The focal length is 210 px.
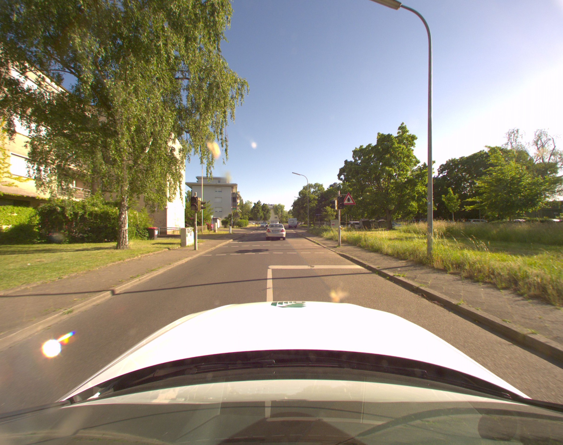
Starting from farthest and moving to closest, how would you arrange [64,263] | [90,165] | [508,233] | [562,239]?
[508,233]
[562,239]
[90,165]
[64,263]

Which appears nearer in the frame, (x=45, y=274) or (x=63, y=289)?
(x=63, y=289)

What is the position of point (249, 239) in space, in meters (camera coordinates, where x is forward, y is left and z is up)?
(19.38, 3.33, -1.68)

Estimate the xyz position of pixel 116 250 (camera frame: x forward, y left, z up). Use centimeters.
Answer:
(998, 801, -137)

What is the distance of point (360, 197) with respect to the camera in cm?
3095

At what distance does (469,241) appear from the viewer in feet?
36.2

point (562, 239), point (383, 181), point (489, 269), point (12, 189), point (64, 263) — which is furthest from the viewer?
point (383, 181)

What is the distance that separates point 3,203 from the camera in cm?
1579

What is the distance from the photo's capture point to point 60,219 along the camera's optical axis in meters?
13.6

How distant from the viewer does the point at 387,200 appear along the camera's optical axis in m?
24.8

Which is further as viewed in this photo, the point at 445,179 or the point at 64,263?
the point at 445,179

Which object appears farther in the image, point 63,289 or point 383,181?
point 383,181

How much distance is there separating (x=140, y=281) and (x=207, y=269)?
190 centimetres

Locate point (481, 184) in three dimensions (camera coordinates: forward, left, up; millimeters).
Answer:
(16689, -15538, 2901)

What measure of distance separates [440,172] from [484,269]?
57.9 meters

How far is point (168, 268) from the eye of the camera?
24.2ft

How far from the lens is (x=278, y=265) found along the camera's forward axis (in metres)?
7.38

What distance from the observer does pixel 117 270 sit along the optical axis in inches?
269

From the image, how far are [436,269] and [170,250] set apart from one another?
11756 mm

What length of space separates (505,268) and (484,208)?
15775mm

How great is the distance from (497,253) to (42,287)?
13.4m

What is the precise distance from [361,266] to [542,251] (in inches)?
257

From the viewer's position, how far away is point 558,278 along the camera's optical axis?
4101 millimetres
